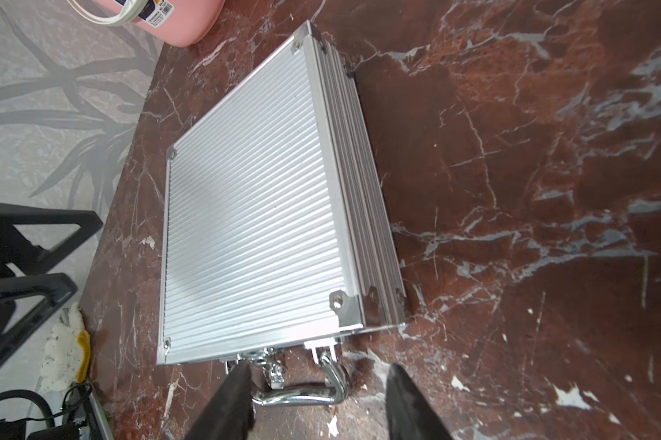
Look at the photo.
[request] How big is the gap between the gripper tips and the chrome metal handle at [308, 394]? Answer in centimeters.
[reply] 15.0
